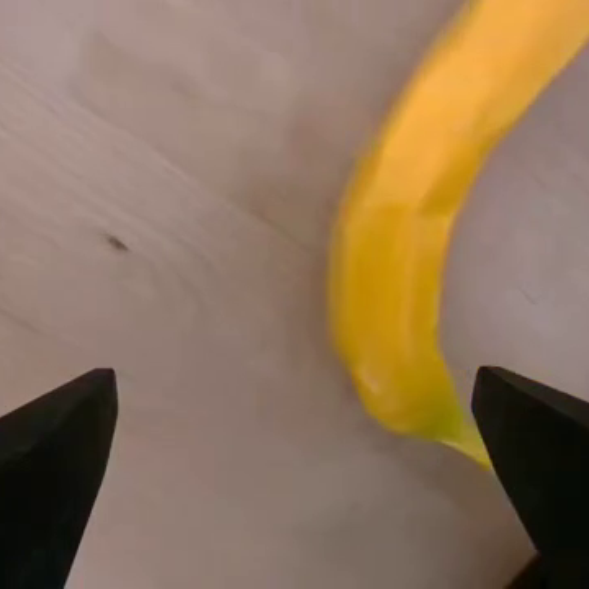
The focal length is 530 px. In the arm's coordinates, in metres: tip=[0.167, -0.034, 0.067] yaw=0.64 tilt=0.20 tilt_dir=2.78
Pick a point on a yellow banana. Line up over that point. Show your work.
Yellow banana: pixel (511, 40)
Spot straight below the gripper: (297, 309)
Offset right in the picture ≈ 0.052 m
Offset up in the picture ≈ 0.077 m
Picture right, in the arm's axes = (cos(yaw), sin(yaw)) = (cos(0.64), sin(0.64)) = (0.802, 0.597)
Picture up, in the arm's axes = (-sin(yaw), cos(yaw)) = (-0.597, 0.802)
Move = offset right * picture right + offset up * picture up = 0.052 * (0.802, 0.597) + 0.077 * (-0.597, 0.802) = (-0.004, 0.093) m
Goal = tip + move = (0.167, -0.034) + (-0.004, 0.093) = (0.163, 0.059) m
Distance to move = sqrt((-0.004)^2 + 0.093^2) = 0.093 m
Already lined up (within 0.02 m)? 0.093 >= 0.02, so no
